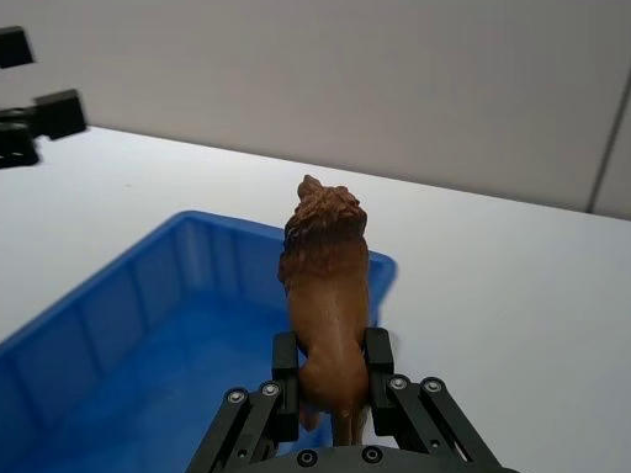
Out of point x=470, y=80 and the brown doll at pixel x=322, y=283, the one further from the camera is point x=470, y=80.
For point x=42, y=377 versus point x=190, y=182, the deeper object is point x=190, y=182.
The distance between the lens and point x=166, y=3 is 59.0cm.
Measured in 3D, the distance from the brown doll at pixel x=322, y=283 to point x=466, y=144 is 42.6cm.
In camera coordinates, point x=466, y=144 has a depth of 53.8cm.
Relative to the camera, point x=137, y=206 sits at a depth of 53.4cm.
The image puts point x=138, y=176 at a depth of 59.5cm.
